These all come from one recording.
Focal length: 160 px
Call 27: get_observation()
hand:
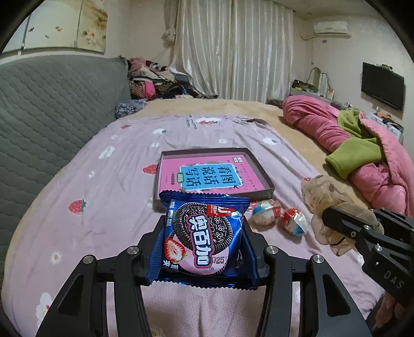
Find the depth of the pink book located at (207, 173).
I'd say 47.6 cm.

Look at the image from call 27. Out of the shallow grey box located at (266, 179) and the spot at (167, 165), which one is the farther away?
That would be the spot at (167, 165).

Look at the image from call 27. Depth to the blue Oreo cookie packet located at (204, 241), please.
Roughly 9.2 cm.

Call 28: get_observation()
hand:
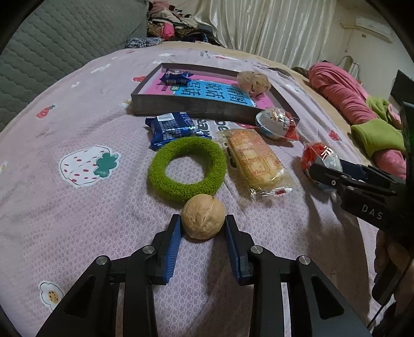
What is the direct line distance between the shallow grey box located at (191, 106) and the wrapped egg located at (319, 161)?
Looks like 19.9 cm.

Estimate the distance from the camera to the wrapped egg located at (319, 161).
15.5 cm from the camera.

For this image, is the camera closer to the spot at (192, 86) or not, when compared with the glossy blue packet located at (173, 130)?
no

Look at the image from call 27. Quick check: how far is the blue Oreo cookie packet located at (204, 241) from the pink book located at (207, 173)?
Best guess: 38.7 cm.

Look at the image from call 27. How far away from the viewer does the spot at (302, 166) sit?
52.2 cm, roughly.

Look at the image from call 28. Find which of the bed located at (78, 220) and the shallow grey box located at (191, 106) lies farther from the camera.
The shallow grey box lies farther out.

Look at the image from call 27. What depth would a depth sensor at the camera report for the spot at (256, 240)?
The depth is 8.6 cm.

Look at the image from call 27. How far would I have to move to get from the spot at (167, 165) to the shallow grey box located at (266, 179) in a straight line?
That's roughly 31.0 cm.

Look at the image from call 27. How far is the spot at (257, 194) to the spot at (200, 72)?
Around 251.1 cm.

